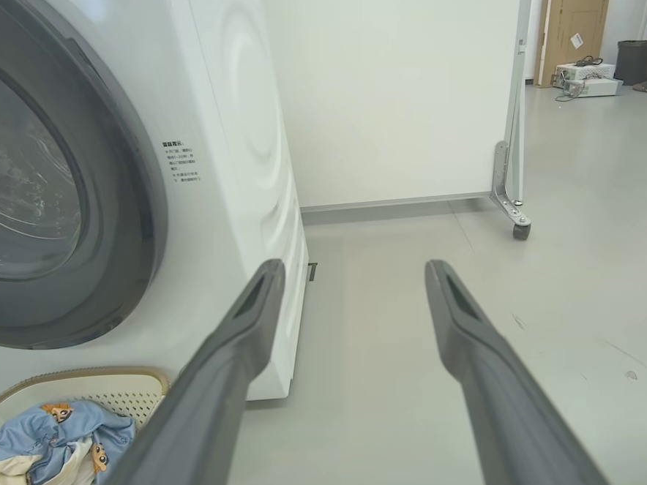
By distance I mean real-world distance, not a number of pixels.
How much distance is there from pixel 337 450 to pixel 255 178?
43.1 cm

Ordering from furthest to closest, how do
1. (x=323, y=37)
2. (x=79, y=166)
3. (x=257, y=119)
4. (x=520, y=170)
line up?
1. (x=520, y=170)
2. (x=323, y=37)
3. (x=257, y=119)
4. (x=79, y=166)

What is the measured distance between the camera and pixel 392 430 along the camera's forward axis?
539 millimetres

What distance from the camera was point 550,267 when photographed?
83.1 centimetres

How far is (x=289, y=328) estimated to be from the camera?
0.651 meters

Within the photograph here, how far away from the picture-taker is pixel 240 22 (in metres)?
0.545

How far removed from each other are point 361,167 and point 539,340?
0.629 metres

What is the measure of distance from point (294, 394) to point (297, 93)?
0.720 meters

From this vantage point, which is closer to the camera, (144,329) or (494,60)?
(144,329)

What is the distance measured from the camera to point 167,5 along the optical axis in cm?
32.7

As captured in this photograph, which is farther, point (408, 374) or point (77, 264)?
point (408, 374)

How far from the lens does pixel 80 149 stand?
0.364 meters

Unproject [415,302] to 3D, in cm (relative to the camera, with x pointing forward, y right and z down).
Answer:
(79.6, 20.7, 13.7)

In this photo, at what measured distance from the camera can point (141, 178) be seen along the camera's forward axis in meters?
0.363

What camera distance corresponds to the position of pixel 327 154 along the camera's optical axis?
101.1cm

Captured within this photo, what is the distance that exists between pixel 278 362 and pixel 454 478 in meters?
0.305

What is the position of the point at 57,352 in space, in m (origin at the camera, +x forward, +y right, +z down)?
(0.538, -0.404, 0.168)

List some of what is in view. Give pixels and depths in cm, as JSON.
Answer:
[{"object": "cardboard box", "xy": [575, 25], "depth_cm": 236.4}]
